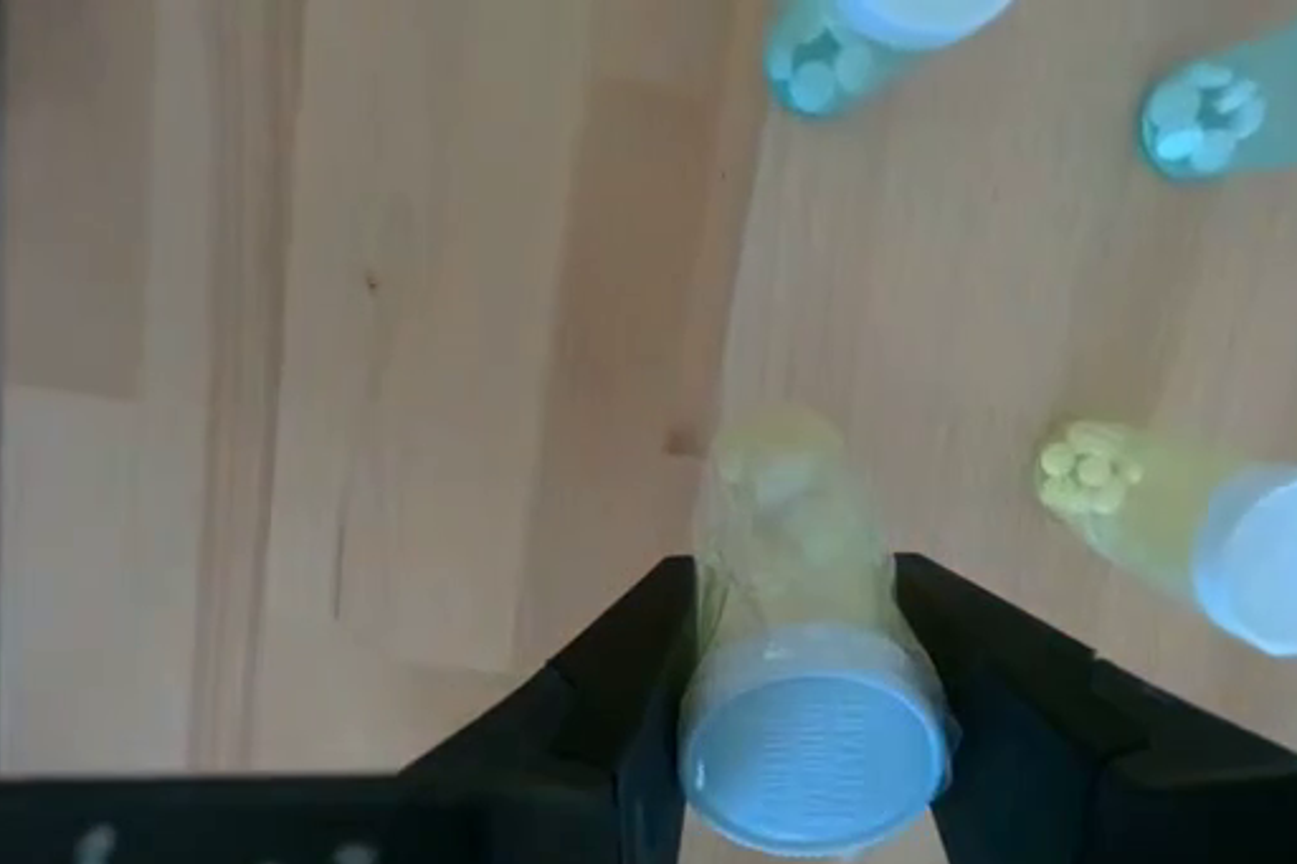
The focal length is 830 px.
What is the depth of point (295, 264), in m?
0.29
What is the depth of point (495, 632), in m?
0.32
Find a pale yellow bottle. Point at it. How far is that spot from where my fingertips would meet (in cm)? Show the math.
Where the fingertips would meet: at (796, 593), depth ≈ 10.9 cm
Pale yellow bottle: at (1260, 540), depth ≈ 11.1 cm
Forward = object depth − fingertip depth = 11.1 − 10.9 = 0.2 cm
Right of the fingertips ≈ 6.4 cm
Down from the fingertips ≈ -0.6 cm
Total distance = √(forward² + right² + down²) = √(0.2² + 6.4² + (-0.6)²) = 6.4 cm
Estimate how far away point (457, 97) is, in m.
0.28
